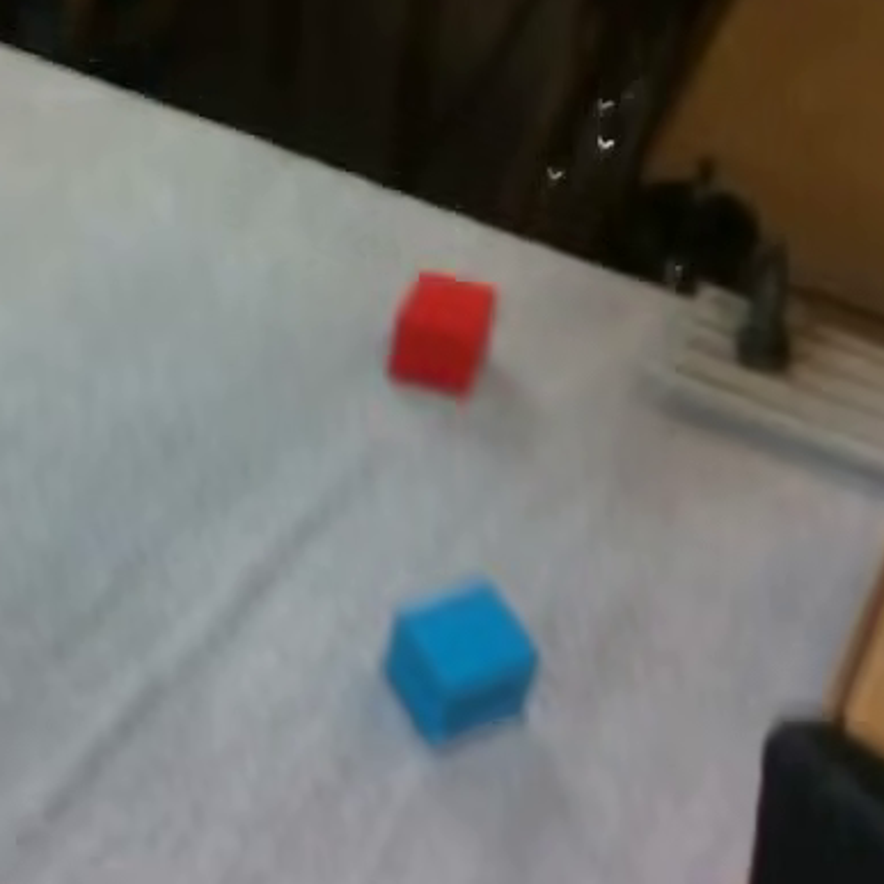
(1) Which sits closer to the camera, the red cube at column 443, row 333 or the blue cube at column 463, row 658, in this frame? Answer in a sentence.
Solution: Looking at the red cube at column 443, row 333 and the blue cube at column 463, row 658, what sits nearer the lens is the blue cube.
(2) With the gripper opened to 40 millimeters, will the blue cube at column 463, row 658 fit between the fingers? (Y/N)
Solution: N
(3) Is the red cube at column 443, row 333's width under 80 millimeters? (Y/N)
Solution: Y
